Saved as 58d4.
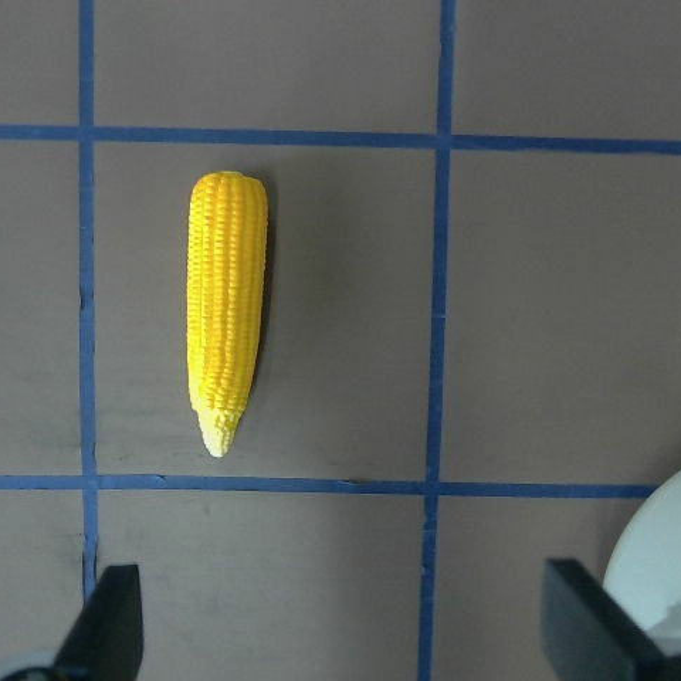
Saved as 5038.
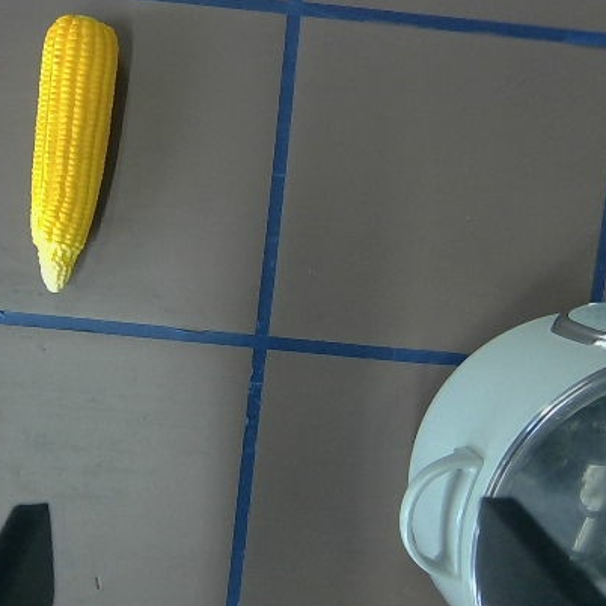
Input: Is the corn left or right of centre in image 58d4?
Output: left
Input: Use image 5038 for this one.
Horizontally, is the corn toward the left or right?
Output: left
